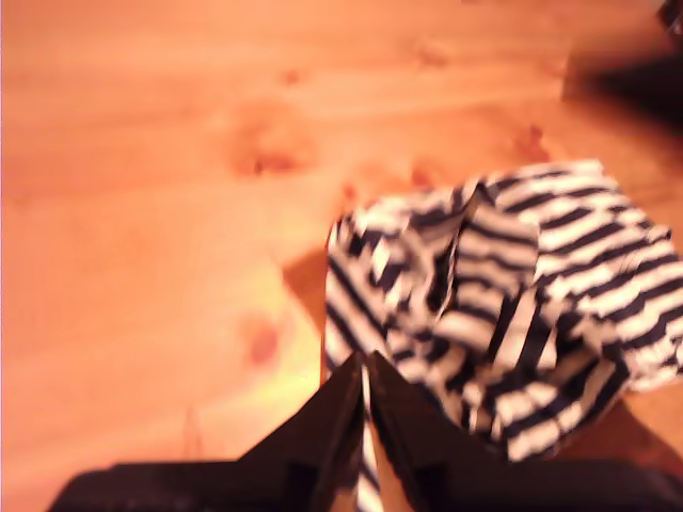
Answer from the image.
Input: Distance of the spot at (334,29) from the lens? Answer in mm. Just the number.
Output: 444
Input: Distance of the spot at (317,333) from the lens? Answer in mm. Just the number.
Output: 308
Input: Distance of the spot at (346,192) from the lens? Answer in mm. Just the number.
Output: 366
